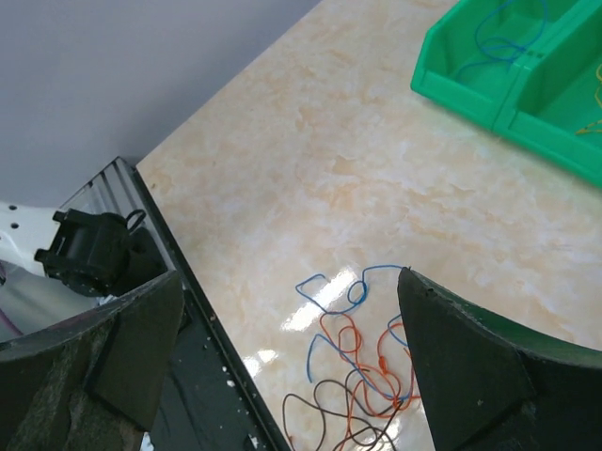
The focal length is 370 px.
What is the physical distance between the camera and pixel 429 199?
40.8 cm

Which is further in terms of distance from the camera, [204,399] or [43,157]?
[43,157]

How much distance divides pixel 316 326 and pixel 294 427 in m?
0.099

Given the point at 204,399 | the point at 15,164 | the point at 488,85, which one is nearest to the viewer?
the point at 204,399

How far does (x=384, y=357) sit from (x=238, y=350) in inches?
6.50

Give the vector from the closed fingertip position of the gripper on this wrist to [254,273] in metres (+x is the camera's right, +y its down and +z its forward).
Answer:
(-0.054, 0.036, 0.308)

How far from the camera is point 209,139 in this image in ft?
2.018

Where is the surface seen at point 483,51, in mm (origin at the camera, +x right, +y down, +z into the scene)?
(230, -224, 460)

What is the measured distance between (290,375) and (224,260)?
176 millimetres

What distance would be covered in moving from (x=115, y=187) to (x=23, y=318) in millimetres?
260

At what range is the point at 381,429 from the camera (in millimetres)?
327

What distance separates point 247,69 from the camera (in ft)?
2.182

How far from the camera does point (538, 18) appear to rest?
445 millimetres

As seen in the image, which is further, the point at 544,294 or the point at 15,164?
the point at 15,164

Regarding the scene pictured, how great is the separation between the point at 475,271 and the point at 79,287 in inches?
16.55

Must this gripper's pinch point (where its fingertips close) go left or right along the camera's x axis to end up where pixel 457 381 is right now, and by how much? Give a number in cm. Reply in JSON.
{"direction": "right", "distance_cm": 4.5}

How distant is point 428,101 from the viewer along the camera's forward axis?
46.9cm

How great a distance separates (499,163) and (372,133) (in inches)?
6.23

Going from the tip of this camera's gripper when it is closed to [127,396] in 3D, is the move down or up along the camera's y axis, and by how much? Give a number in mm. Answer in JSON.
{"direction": "down", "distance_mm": 25}

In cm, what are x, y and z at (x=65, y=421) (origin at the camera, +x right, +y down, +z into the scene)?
(-4.6, 3.8, 7.2)

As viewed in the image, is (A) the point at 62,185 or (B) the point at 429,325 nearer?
(B) the point at 429,325

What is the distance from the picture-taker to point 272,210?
19.34 inches

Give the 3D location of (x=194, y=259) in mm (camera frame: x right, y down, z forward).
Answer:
(-147, 43, 508)

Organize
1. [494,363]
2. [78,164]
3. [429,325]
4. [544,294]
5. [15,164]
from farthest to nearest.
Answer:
[78,164] > [15,164] > [544,294] > [429,325] > [494,363]

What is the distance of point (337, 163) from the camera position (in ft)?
1.586

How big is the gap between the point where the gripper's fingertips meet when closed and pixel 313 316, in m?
0.264

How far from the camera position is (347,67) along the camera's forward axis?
1.834 feet
